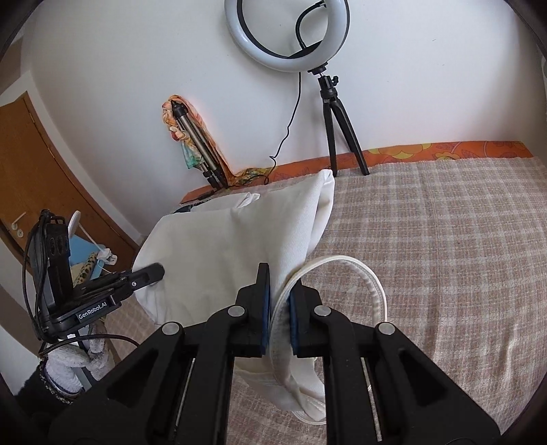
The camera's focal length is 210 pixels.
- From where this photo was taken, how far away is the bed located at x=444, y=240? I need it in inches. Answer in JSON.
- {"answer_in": 8.6}
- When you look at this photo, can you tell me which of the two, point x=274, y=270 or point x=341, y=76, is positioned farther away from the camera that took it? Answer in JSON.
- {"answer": "point x=341, y=76"}
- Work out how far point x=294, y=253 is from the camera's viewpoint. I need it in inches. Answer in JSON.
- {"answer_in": 4.3}
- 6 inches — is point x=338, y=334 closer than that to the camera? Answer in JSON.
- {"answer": true}
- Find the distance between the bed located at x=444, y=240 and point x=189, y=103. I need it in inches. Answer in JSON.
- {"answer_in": 26.0}
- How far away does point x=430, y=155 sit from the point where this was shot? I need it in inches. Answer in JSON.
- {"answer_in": 13.6}
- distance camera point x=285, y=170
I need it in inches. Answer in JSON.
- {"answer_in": 21.7}
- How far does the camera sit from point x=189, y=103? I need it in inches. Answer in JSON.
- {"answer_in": 19.9}
